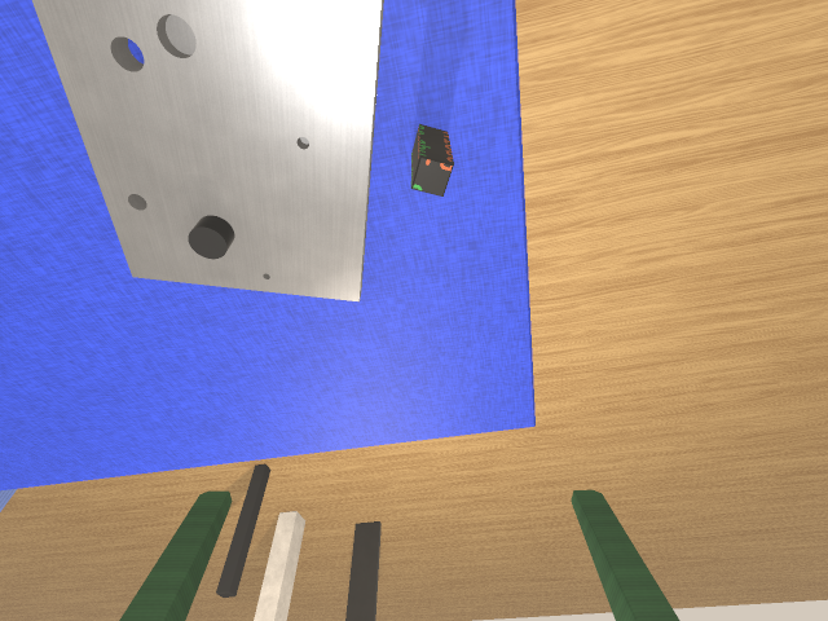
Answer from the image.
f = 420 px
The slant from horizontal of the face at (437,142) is 90 degrees.
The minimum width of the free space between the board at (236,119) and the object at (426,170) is 2.3 cm.
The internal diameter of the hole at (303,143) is 0.7 cm.
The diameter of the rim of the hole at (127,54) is 1.5 cm.
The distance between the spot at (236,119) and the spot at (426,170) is 10.7 cm.
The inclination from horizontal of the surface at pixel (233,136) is 0 degrees.
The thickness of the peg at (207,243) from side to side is 2.3 cm.
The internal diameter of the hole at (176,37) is 1.8 cm.
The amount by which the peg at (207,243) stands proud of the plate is 1.5 cm.
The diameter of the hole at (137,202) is 1.1 cm.
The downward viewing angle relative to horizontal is 49 degrees.
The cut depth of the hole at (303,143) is 0.8 cm.
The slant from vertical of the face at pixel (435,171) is 90 degrees.
